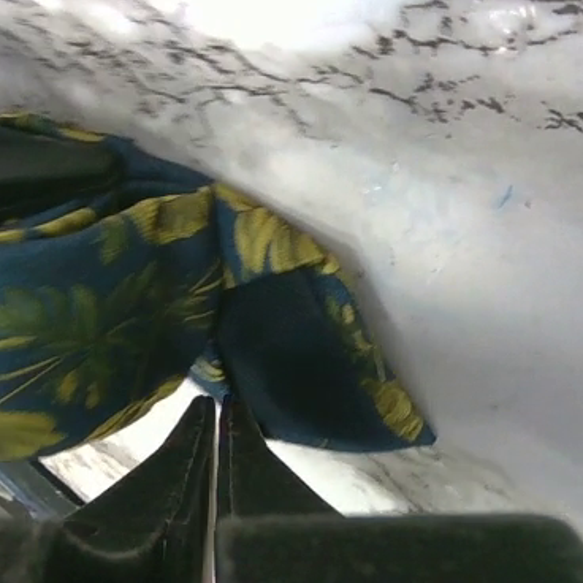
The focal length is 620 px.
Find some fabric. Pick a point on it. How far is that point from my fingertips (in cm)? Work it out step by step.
Where the fingertips would meet: pixel (219, 408), depth ≈ 14.9 cm
Fabric: pixel (21, 339), depth ≈ 11.2 cm
Forward = object depth − fingertip depth = 11.2 − 14.9 = -3.7 cm
Right of the fingertips ≈ -3.4 cm
Down from the fingertips ≈ -1.7 cm
Total distance = √(forward² + right² + down²) = √((-3.7)² + (-3.4)² + (-1.7)²) = 5.3 cm
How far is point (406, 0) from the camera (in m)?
0.09
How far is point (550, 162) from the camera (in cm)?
9.0
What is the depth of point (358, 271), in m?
0.12
